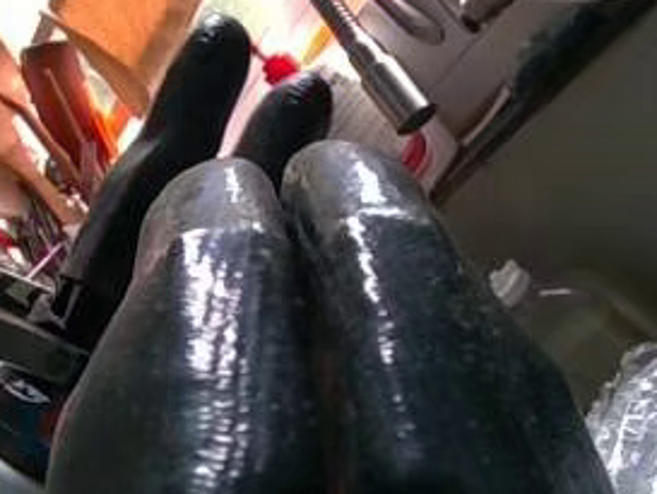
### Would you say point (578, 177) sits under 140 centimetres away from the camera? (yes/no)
Yes

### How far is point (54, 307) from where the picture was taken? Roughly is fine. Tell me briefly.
Seen from the camera, point (54, 307) lies at a depth of 24 centimetres.

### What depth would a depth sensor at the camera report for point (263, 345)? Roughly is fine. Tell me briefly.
In this image, the depth of point (263, 345) is roughly 6 centimetres.

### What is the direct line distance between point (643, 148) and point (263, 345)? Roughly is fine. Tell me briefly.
A string stretched from point (643, 148) to point (263, 345) would measure 59 centimetres.

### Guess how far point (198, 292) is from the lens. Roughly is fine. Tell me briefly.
From where the picture was taken, point (198, 292) is about 7 centimetres away.

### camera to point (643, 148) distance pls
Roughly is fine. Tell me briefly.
Looking through the camera, point (643, 148) is about 62 centimetres away.

